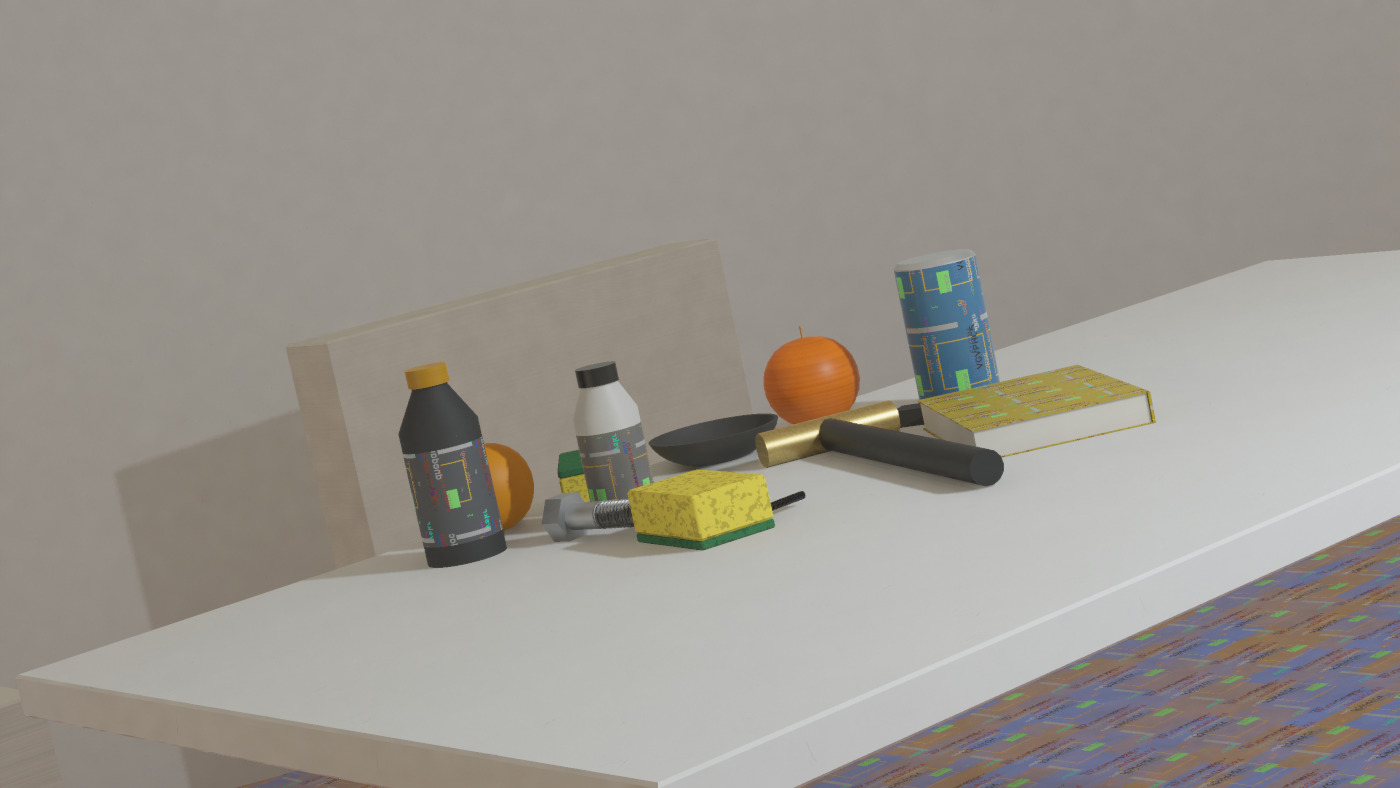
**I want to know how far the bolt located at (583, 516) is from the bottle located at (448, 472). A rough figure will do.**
0.1 meters

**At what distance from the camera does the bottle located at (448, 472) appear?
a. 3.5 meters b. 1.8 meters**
b

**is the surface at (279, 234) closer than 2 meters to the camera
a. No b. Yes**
a

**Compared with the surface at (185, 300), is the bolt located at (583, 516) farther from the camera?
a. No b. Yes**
a

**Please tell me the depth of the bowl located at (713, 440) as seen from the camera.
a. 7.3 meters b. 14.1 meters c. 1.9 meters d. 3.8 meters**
c

